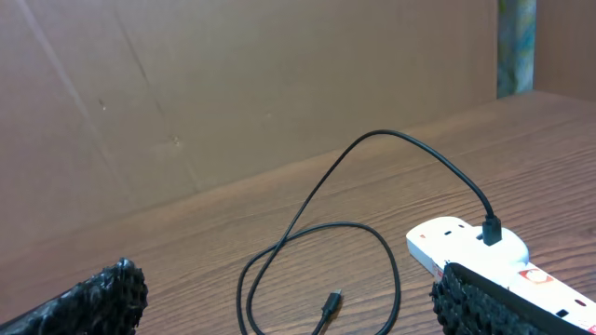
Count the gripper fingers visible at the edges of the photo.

Two fingers

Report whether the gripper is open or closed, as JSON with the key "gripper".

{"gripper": "open"}

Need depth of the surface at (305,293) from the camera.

I'd estimate 33 cm.

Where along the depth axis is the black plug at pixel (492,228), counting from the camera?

It's about 24 cm away.

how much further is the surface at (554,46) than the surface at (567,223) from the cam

The surface at (554,46) sits 25 cm further back.

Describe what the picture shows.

A black cable loops across a brown wooden surface, with one end attached to a white object with red parts and the other end lying loose, while dark gripper fingers show at the bottom corners.

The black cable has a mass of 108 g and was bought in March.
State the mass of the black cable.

The black cable has a mass of 108 g.

